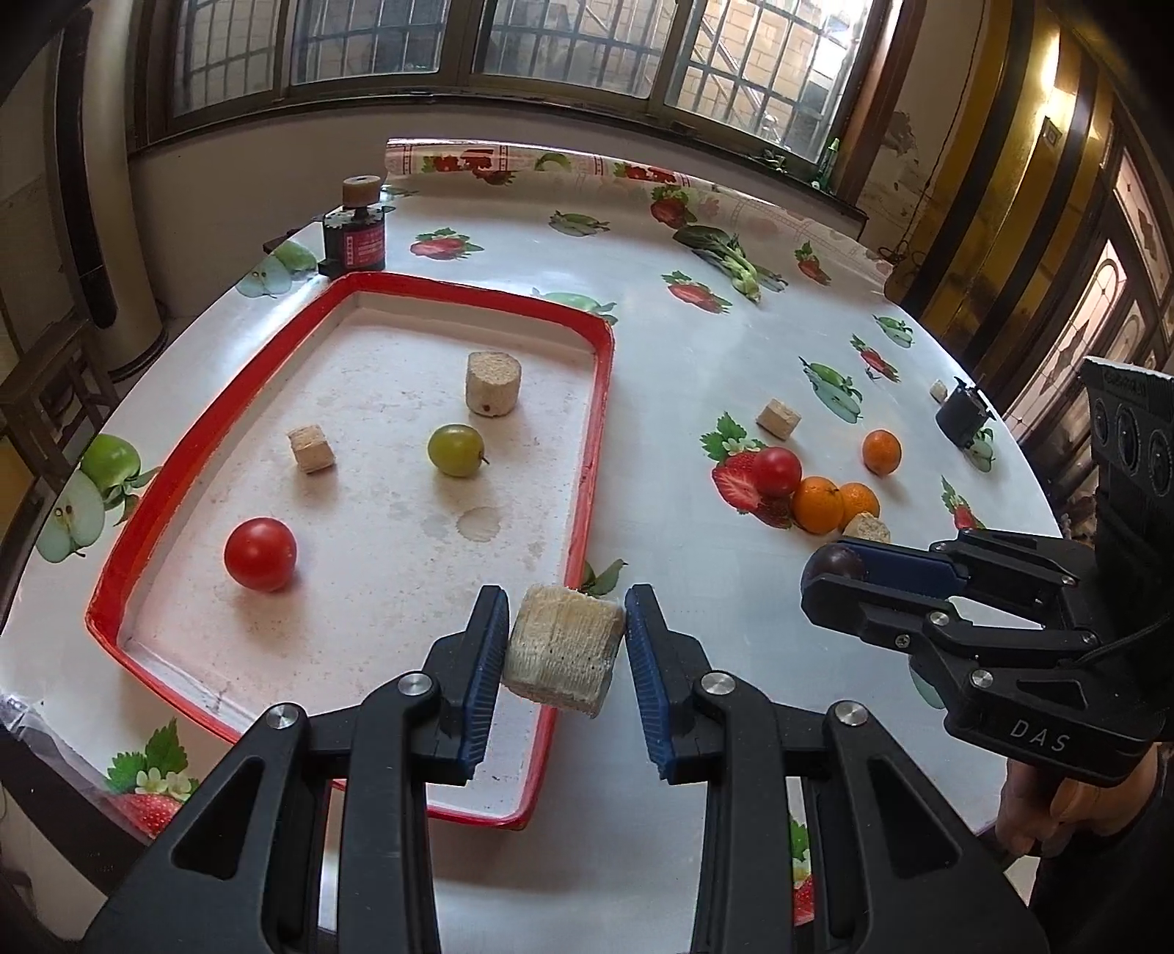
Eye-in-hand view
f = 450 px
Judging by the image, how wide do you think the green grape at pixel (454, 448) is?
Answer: About 2.7 cm.
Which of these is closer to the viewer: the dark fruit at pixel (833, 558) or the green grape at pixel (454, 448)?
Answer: The dark fruit.
